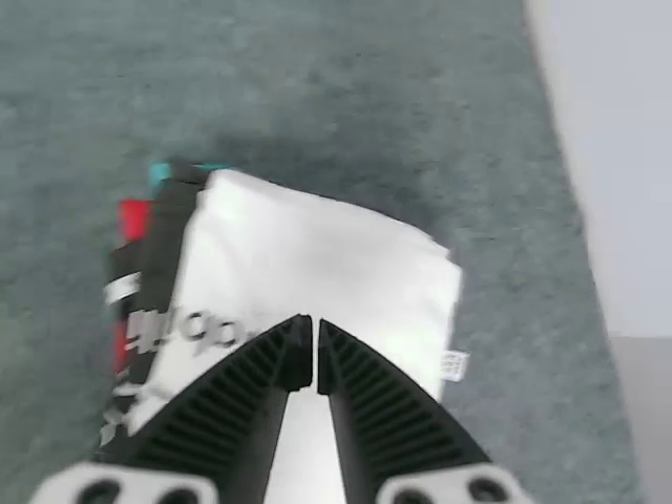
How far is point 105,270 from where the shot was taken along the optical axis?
272 millimetres

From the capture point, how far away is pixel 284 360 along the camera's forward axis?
11.3 cm

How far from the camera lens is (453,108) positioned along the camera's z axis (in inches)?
14.29

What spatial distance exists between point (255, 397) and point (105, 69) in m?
0.261

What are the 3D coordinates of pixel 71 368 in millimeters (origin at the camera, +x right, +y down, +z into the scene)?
(-151, 64, 262)

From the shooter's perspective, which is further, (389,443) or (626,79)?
(626,79)

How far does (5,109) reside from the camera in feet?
0.863

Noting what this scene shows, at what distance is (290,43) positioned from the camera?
1.066ft

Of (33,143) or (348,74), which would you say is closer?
(33,143)

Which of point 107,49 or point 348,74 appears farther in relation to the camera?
point 348,74

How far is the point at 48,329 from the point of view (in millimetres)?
260

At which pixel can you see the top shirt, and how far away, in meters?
[316,264], 0.236 meters

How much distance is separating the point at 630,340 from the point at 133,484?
40.6cm

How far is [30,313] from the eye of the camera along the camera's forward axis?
0.258m

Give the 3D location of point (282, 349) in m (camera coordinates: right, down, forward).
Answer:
(-0.016, 0.024, 0.117)

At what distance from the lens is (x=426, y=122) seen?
0.354m

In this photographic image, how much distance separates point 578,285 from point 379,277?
0.725 feet

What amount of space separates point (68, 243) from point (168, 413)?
0.217 metres
